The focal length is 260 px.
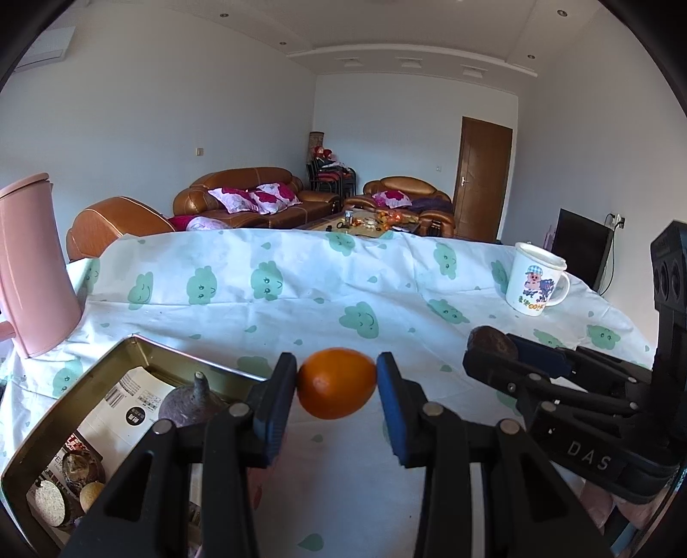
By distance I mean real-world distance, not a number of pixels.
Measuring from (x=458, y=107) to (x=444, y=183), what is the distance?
4.553 feet

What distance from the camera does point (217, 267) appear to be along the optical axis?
34.3 centimetres

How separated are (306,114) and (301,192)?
1777 millimetres

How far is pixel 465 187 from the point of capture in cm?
364.7

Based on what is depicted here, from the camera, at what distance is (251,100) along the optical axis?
2.630 metres

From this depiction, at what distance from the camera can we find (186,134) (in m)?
2.021

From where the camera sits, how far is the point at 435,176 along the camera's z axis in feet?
12.287

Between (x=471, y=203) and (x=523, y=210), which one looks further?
(x=471, y=203)

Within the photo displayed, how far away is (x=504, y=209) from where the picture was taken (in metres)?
3.537

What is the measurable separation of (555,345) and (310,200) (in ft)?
11.356

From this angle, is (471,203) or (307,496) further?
(471,203)

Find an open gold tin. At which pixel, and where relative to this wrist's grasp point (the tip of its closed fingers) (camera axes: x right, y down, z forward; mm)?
(142, 345), offset (-163, 9, 44)

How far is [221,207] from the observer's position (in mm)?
2225

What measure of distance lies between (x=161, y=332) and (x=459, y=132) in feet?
15.071

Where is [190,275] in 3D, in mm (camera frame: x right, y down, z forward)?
(-202, -25, 325)

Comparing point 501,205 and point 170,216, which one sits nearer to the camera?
point 170,216

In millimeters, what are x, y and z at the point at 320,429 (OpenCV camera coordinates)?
(-12, 99, 173)

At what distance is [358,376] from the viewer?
0.111m
